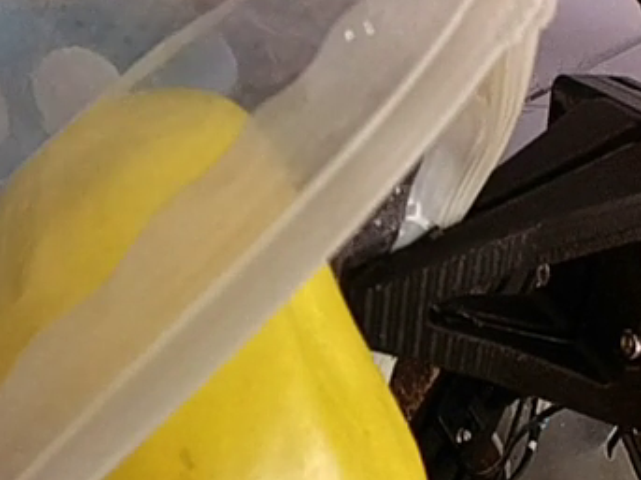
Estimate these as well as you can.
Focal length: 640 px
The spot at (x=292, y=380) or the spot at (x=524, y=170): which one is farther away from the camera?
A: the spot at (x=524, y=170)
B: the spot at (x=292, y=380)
A

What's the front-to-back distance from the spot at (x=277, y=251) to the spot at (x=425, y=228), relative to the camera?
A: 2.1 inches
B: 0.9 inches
A

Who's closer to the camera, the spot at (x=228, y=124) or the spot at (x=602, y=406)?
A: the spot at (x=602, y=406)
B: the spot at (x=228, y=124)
B

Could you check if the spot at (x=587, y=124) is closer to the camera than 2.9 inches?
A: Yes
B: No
B

